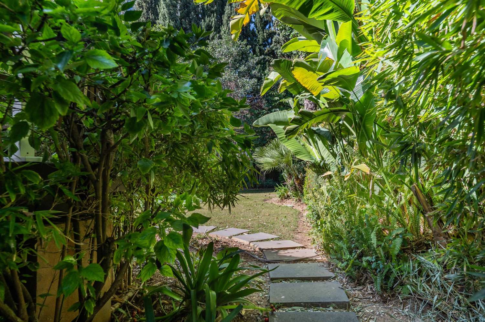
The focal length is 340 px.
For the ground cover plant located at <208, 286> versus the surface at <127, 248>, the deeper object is the ground cover plant located at <208, 286>.
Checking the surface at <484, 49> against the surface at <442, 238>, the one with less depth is the surface at <484, 49>.
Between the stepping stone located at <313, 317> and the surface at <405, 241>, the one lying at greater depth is the surface at <405, 241>.
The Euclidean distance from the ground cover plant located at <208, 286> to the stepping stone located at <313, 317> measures 0.9 m.
